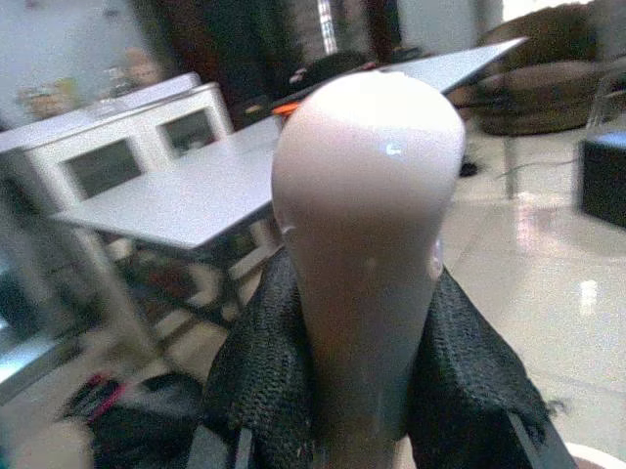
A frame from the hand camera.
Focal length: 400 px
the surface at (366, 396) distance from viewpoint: 6 cm.
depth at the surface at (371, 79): 6 cm.
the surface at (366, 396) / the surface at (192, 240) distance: 57 cm.
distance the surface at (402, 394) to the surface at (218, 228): 58 cm.
